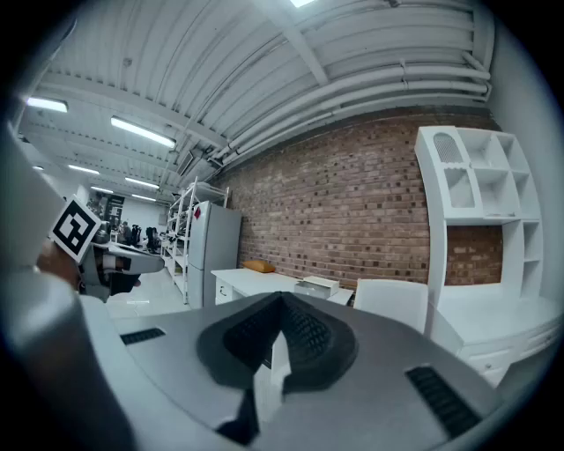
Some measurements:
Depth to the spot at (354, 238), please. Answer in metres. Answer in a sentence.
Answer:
Along the camera's viewing axis, the spot at (354, 238) is 1.041 m out.
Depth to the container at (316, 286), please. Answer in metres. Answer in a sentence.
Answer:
Along the camera's viewing axis, the container at (316, 286) is 0.915 m out.
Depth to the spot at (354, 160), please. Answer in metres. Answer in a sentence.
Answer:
Along the camera's viewing axis, the spot at (354, 160) is 1.121 m out.
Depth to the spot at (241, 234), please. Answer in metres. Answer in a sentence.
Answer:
Along the camera's viewing axis, the spot at (241, 234) is 1.950 m out.
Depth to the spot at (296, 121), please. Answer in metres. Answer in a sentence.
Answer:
Along the camera's viewing axis, the spot at (296, 121) is 1.356 m out.
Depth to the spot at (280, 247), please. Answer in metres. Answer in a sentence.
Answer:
Along the camera's viewing axis, the spot at (280, 247) is 1.491 m out.
